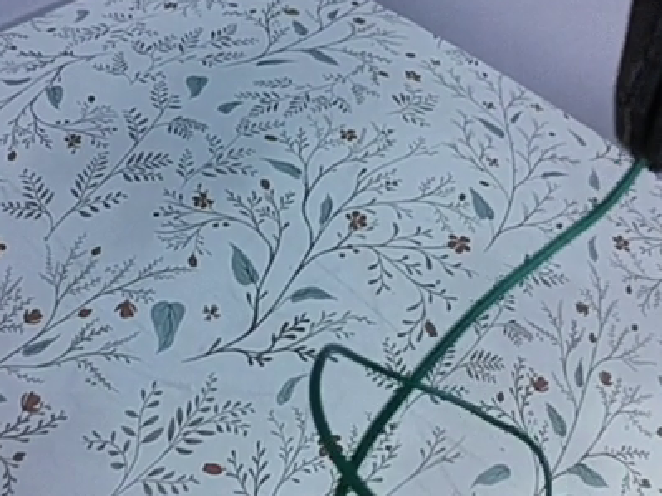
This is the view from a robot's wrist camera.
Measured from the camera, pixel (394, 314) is 14 in away.
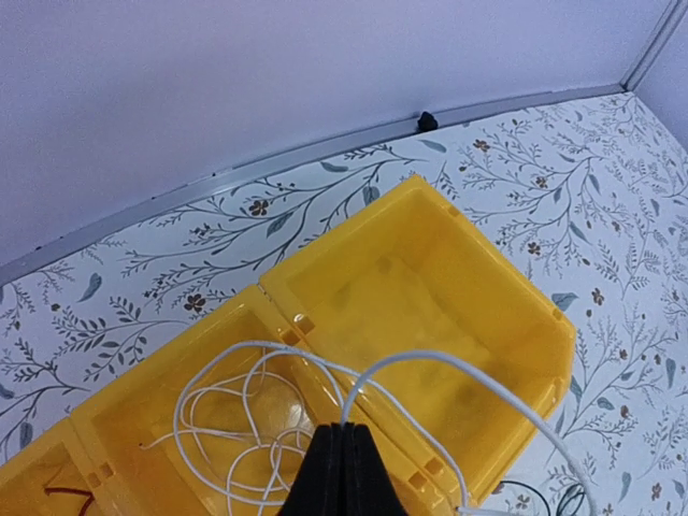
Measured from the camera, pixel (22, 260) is 10 in away.
